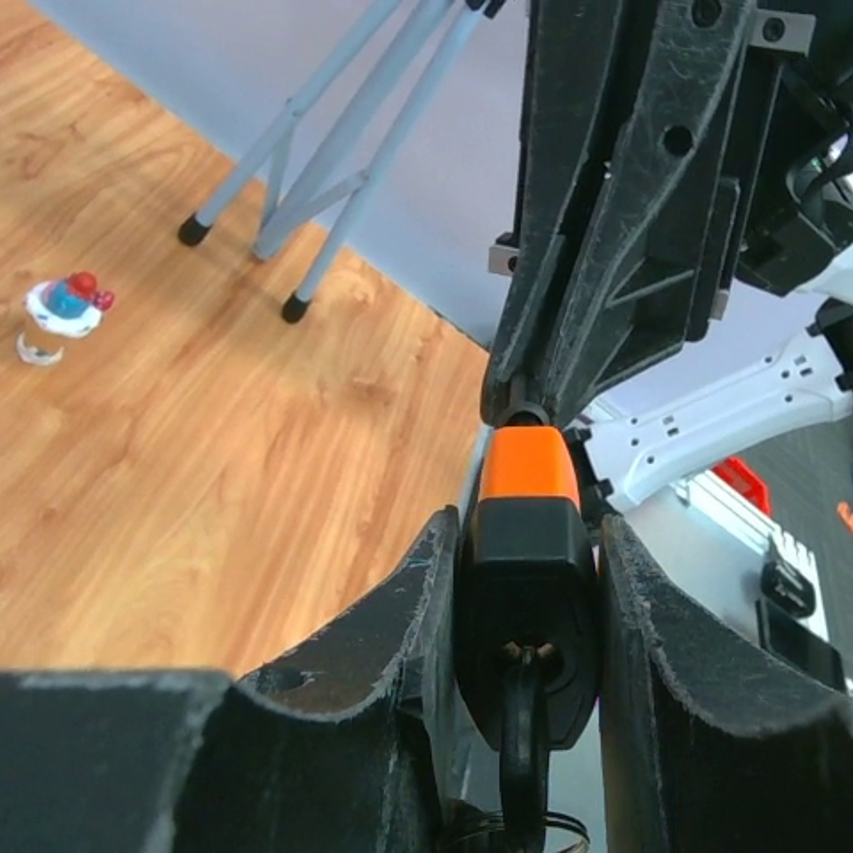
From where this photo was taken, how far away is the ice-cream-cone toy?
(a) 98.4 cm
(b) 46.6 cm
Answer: b
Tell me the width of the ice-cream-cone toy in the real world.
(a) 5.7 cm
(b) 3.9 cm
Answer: b
